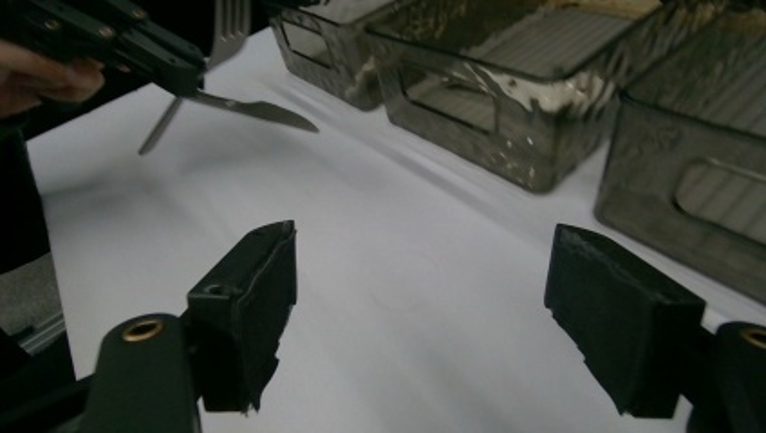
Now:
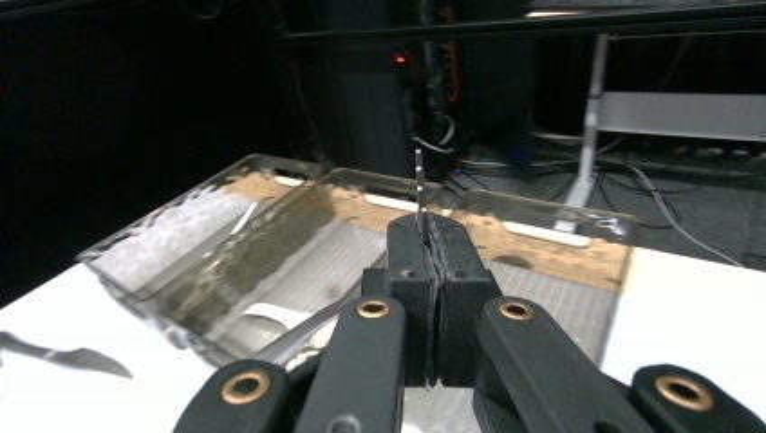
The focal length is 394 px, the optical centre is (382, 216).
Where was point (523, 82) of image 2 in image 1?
out of view
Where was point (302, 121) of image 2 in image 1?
out of view
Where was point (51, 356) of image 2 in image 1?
[231, 105]
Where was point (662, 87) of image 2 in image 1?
out of view
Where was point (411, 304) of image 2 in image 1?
on the gripper
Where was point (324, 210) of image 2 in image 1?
out of view
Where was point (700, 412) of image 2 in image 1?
on the gripper
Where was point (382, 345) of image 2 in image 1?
on the gripper
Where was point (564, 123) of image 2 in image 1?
out of view
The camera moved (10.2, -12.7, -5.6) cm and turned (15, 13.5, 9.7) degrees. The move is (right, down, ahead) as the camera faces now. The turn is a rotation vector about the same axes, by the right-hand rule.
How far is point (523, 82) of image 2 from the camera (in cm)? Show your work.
Same point in image 1: out of view, so can't triangulate
Depth by eye ≈ 146.1 cm
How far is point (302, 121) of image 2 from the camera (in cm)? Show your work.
Same point in image 1: out of view, so can't triangulate
Depth by eye ≈ 141.1 cm
